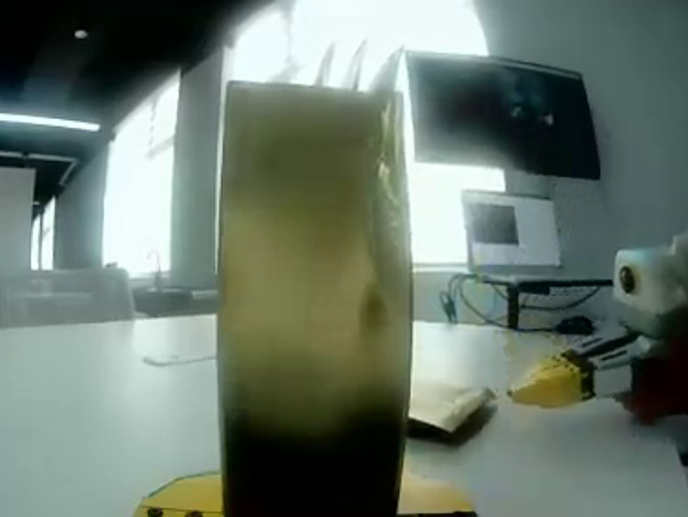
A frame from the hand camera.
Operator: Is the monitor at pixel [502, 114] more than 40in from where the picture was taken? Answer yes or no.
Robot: Yes.
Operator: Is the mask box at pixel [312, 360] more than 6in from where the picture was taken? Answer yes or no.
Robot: No.
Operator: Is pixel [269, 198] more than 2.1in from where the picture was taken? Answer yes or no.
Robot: Yes.
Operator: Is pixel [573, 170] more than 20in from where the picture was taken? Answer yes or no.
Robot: Yes.
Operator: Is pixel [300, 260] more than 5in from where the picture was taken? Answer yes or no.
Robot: No.
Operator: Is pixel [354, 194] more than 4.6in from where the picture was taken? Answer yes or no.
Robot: No.
